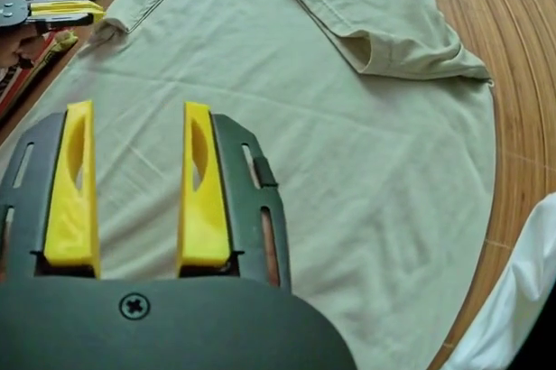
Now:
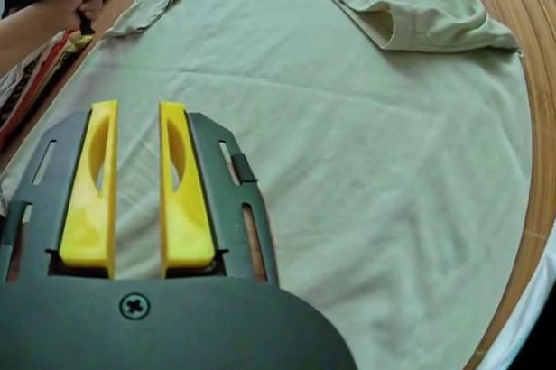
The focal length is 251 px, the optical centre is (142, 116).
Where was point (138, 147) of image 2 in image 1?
[126, 152]
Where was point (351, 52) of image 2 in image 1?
[330, 74]
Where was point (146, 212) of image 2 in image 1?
[135, 214]
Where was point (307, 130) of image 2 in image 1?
[286, 143]
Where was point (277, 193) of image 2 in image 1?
hidden
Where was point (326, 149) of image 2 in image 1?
[303, 161]
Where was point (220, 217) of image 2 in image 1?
moved
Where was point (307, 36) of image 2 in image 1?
[290, 56]
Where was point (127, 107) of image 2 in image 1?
[113, 112]
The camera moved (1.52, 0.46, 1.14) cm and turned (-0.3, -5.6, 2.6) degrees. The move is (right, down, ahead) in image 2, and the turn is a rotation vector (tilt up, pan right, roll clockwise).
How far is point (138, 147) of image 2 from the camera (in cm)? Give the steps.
Same point in image 1: (126, 152)
Lens distortion: small
Corrected for the turn = (126, 152) rotated by (0.3, 5.6, -2.6) degrees = (152, 151)
Disparity in x = 152 - 138 = 14 px
Pixels from centre = 152 - 142 = 10 px
Depth = (focal length * move right - pixels from centre * move ahead) / disparity = (251 * 1.52 - 10 * 1.14) / 14 = (381.52 - 11.4) / 14 = 370.12 / 14 = 26.4 cm
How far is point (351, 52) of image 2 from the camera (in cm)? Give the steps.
Same point in image 1: (330, 74)
Lens distortion: too large to triangulate
Estimated depth ~ 15.9 cm
